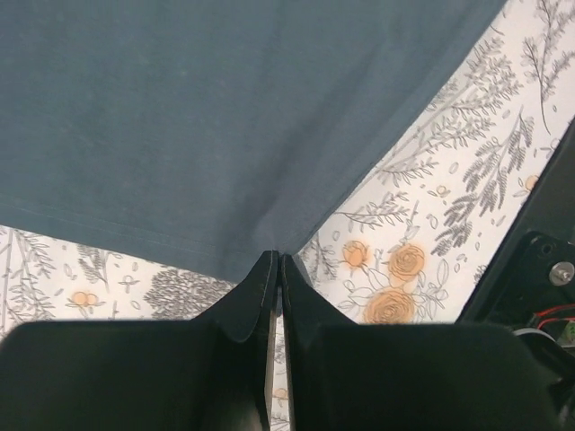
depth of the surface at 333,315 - 8.4 centimetres
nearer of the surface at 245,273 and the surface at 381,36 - the surface at 381,36
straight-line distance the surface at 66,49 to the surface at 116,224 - 10.5 centimetres
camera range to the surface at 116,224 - 22.7 centimetres
